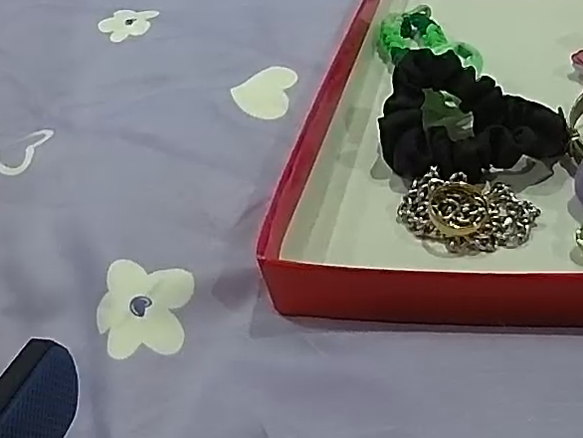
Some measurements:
[request] Want the black scrunchie farther from the image centre? Push it from which side, right or left?
[reply] left
[request] Would you be wrong to say the black scrunchie is in neither the centre nor the right of the picture?
[reply] yes
